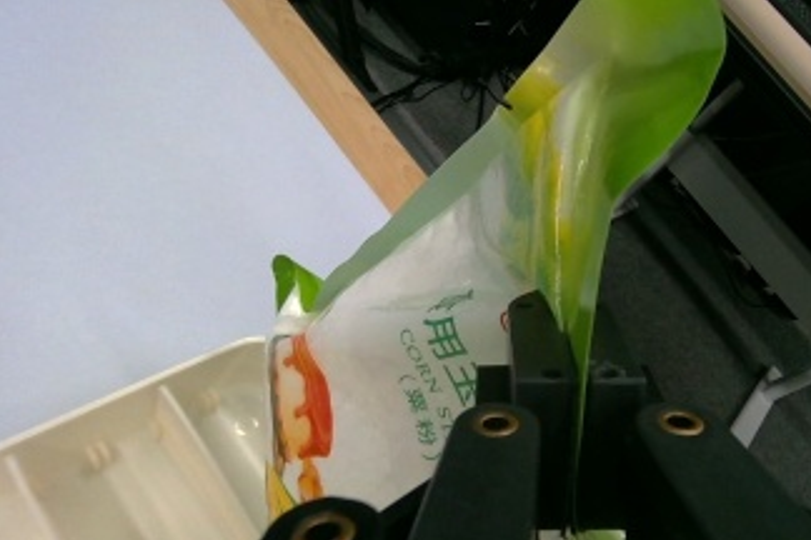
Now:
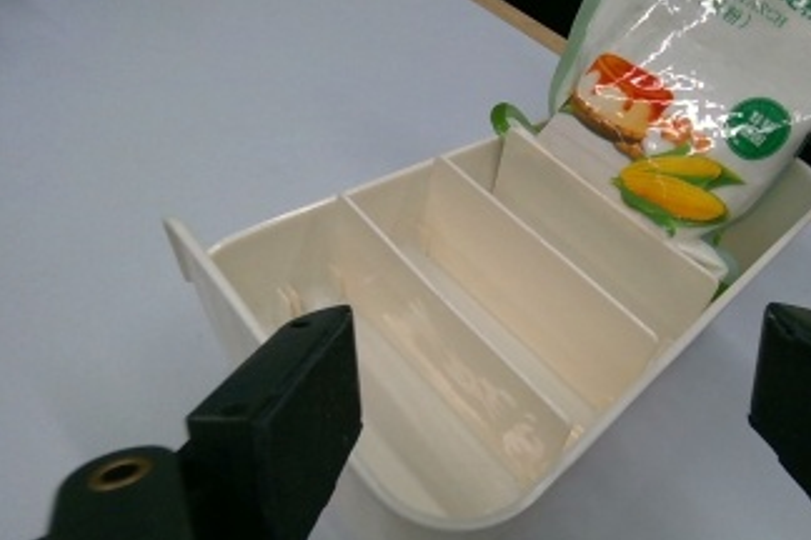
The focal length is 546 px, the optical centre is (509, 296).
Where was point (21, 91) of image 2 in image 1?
out of view
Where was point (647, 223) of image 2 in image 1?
out of view
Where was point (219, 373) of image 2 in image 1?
out of view
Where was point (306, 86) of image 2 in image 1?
out of view
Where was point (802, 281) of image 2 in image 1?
hidden
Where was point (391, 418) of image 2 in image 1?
out of view
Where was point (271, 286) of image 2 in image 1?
out of view
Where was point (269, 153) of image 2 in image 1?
out of view
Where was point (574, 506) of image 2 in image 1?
out of view
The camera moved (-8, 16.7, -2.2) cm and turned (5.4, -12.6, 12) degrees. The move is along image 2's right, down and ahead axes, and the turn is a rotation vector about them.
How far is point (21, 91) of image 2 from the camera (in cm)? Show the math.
Same point in image 1: out of view, so can't triangulate
Depth ≈ 29.5 cm
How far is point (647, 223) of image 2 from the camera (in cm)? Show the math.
Same point in image 1: out of view, so can't triangulate
Depth ≈ 23.7 cm
